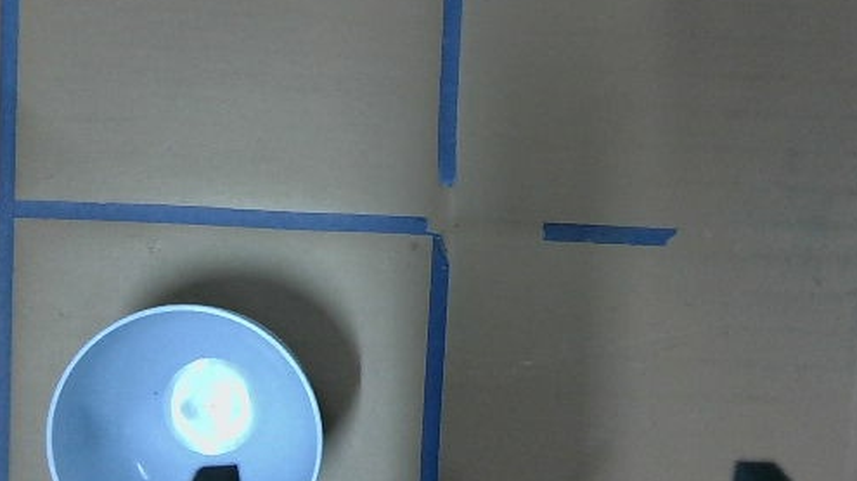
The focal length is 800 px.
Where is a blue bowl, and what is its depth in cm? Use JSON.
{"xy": [179, 390], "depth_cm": 44.7}
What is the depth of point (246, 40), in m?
0.437
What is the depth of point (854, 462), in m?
0.453
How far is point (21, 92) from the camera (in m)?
0.438
